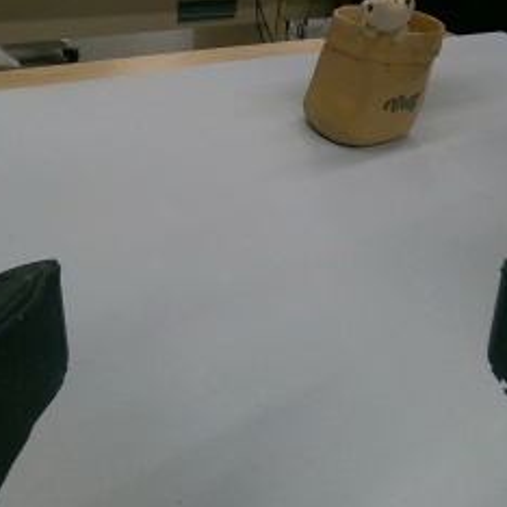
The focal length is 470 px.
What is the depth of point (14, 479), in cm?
14.3
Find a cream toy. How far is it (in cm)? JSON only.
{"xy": [386, 16], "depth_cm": 27.0}
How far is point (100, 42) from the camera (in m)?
1.965
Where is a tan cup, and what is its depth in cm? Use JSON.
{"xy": [367, 87], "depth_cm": 30.2}
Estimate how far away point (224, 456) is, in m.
0.155
